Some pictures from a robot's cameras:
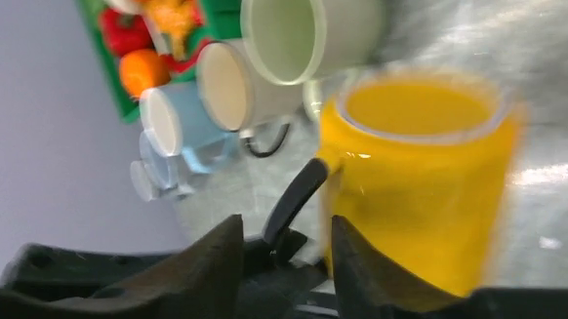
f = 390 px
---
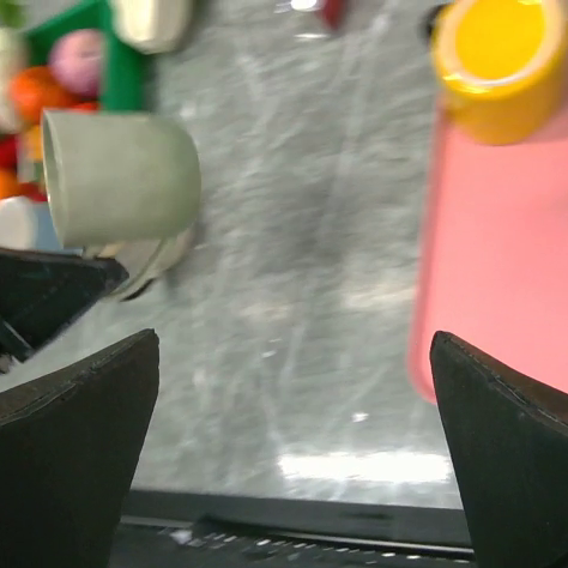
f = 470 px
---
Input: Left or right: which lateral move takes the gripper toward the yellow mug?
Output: right
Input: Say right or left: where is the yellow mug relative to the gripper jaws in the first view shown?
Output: right
